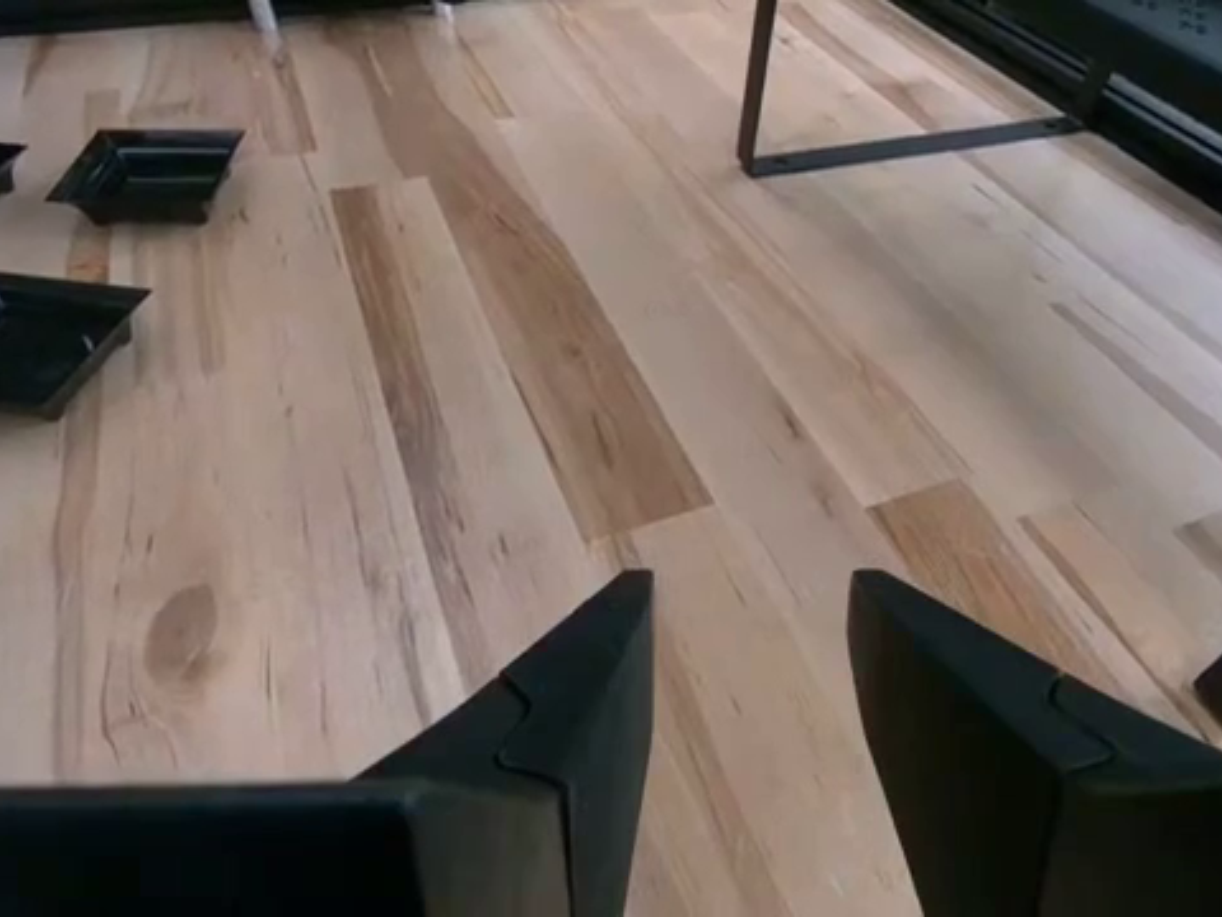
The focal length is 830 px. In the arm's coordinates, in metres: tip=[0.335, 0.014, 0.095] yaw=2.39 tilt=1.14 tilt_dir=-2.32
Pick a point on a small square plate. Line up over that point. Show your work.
Small square plate: at (11, 345)
Going straight down, the gripper lands at: (739, 884)
Offset right in the picture ≈ -0.246 m
Offset up in the picture ≈ 0.163 m
Picture right, in the arm's axes = (cos(yaw), sin(yaw)) = (cos(2.39), sin(2.39)) = (-0.731, 0.683)
Picture up, in the arm's axes = (-sin(yaw), cos(yaw)) = (-0.683, -0.731)
Move = offset right × picture right + offset up × picture up = -0.246 × (-0.731, 0.683) + 0.163 × (-0.683, -0.731) = (0.068, -0.287) m
Target = tip + move = (0.335, 0.014) + (0.068, -0.287) = (0.403, -0.273) m
Length of the move = √(0.068² + (-0.287)²) = 0.295 m
Lined up to begin with (within 0.02 m)? 0.295 ≥ 0.02, so no
